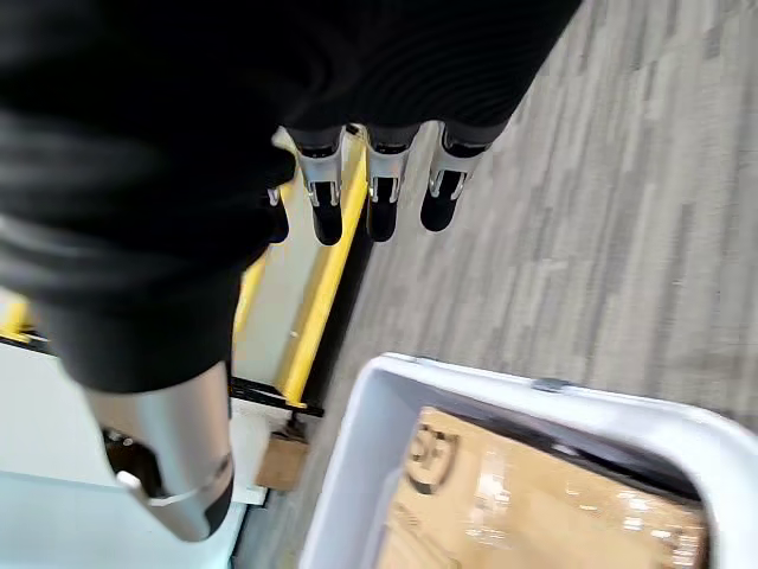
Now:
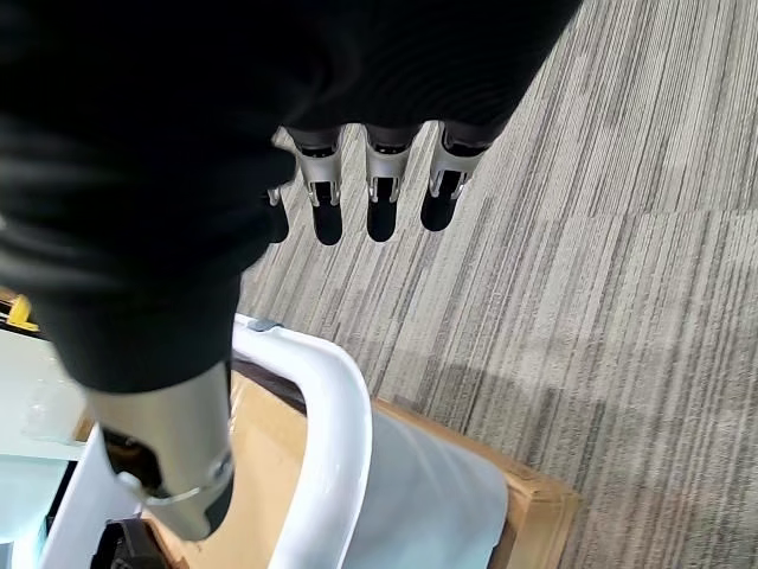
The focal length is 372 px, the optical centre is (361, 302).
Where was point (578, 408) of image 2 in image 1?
out of view
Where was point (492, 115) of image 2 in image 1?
on the gripper
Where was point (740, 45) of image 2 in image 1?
out of view
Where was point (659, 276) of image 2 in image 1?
out of view
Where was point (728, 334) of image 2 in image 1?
out of view
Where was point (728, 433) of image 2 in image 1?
out of view
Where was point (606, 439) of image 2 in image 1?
out of view
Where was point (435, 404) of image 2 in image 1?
hidden
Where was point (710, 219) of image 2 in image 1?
out of view
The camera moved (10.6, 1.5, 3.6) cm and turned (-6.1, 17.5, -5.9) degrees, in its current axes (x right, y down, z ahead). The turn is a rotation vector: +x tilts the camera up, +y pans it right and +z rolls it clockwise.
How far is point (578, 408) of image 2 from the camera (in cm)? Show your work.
Same point in image 1: out of view, so can't triangulate
Estimated depth ≈ 54.7 cm
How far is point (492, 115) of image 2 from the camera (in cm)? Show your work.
Same point in image 1: it moves with the camera, so can't triangulate
Estimated depth ≈ 8.1 cm
